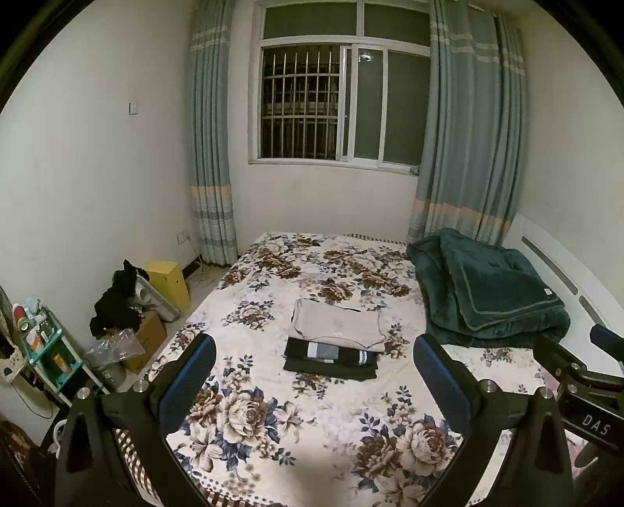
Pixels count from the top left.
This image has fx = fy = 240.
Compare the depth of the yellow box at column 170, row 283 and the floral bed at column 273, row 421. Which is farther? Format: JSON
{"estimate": "yellow box"}
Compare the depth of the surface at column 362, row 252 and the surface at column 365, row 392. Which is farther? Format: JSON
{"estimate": "surface at column 362, row 252"}
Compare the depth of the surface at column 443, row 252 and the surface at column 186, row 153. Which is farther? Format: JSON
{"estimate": "surface at column 186, row 153"}
